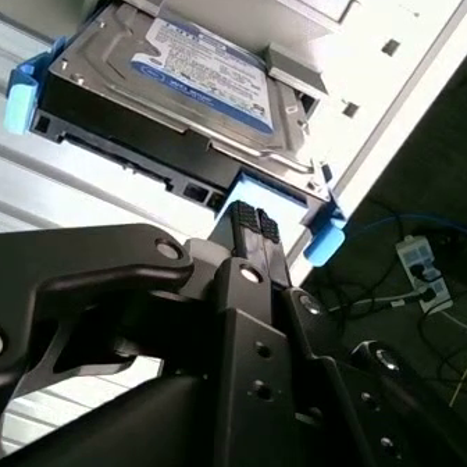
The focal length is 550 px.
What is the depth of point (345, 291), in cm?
141.1
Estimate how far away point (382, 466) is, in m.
0.080
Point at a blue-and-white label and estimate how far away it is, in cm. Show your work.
Pixel: (211, 71)
Edge pixels: (149, 41), (269, 99)
Size in the image = √((269 - 149)² + (99 - 41)²) = 133 px
Actual size ≈ 5.6 cm
Depth = focal length × actual size / size in the image = 550 × 5.6 / 133 = 23.2 cm
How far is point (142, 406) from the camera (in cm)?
8.1
